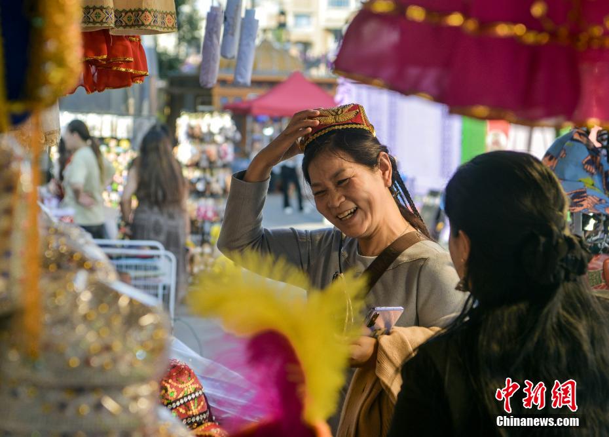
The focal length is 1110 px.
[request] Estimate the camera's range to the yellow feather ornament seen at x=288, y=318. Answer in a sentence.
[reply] The yellow feather ornament seen at x=288, y=318 lies at roughly 139.9 cm from the camera.
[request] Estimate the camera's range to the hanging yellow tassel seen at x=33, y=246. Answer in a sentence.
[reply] The hanging yellow tassel seen at x=33, y=246 lies at roughly 127.2 cm from the camera.
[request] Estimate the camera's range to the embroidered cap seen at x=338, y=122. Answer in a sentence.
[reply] The embroidered cap seen at x=338, y=122 lies at roughly 234.0 cm from the camera.
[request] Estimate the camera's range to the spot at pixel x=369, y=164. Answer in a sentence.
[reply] The spot at pixel x=369, y=164 lies at roughly 230.4 cm from the camera.
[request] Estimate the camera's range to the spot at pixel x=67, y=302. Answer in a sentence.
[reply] The spot at pixel x=67, y=302 lies at roughly 128.8 cm from the camera.
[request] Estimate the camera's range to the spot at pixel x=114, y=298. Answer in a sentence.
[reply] The spot at pixel x=114, y=298 lies at roughly 130.3 cm from the camera.
